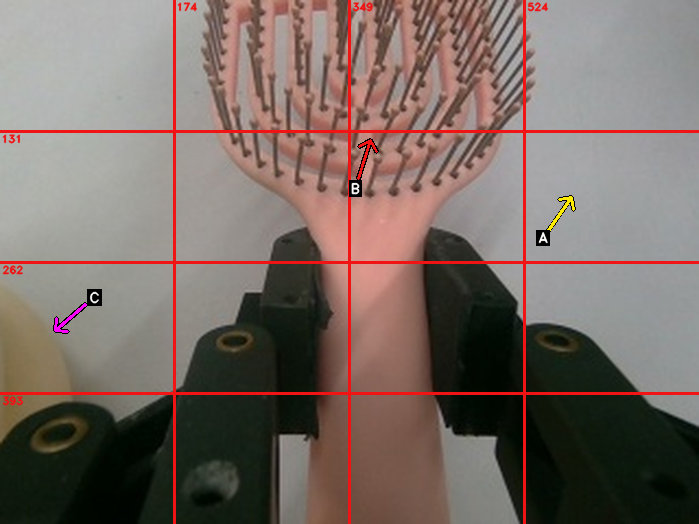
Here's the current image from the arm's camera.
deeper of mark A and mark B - mark A
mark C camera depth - 142 millimeters
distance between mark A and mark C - 182 millimeters
